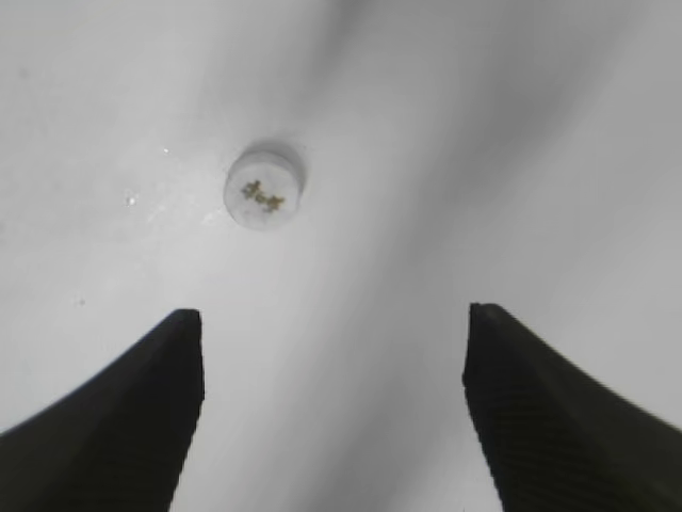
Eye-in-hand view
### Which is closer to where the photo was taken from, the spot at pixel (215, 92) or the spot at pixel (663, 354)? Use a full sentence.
The nearer to the camera, of the spot at pixel (215, 92) and the spot at pixel (663, 354), is the spot at pixel (215, 92).

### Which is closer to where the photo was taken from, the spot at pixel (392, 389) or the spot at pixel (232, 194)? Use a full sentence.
The nearer to the camera, of the spot at pixel (392, 389) and the spot at pixel (232, 194), is the spot at pixel (232, 194).

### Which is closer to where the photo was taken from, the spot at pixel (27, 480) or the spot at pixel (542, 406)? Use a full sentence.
The nearer to the camera, of the spot at pixel (27, 480) and the spot at pixel (542, 406), is the spot at pixel (27, 480).

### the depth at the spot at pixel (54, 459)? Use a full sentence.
The distance from the camera to the spot at pixel (54, 459) comes out to 0.066 m.

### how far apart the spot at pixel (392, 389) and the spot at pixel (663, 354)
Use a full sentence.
The spot at pixel (663, 354) lies at a distance from the spot at pixel (392, 389) of about 0.139 m.

